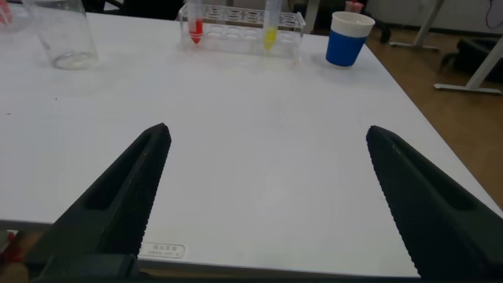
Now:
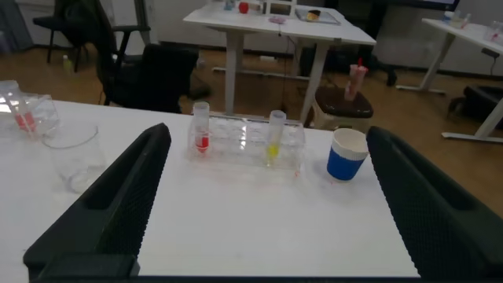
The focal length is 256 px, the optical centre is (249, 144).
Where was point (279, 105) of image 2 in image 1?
hidden
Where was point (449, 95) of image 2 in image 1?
[442, 51]
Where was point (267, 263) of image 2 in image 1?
[269, 120]
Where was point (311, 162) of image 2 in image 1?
[309, 55]
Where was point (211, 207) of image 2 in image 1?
[208, 81]
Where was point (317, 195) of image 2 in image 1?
[317, 77]
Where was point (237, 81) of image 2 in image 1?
hidden
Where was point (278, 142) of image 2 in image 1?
[275, 25]
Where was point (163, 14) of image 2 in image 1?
out of view
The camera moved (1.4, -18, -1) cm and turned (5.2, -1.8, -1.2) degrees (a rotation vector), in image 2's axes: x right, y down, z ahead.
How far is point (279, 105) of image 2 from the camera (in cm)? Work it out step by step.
Match in image 1: hidden, so can't triangulate
Estimated depth ≈ 228.1 cm
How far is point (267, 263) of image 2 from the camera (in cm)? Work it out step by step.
Match in image 1: (269, 120)
Lens distortion: small
Without the rotation = (269, 120) rotated by (-5.2, 1.8, 1.2) degrees = (277, 144)
Parallax in y = 144 - 263 = -119 px
Pixels from centre = 144 - 144 = 0 px
Depth = (focal length · move down - pixels from centre · move ahead) / parallax = (256 · (-18) - 0 · (-1)) / (-119) = (-4608 - 0) / (-119) = -4608 / (-119) = 38.7 cm
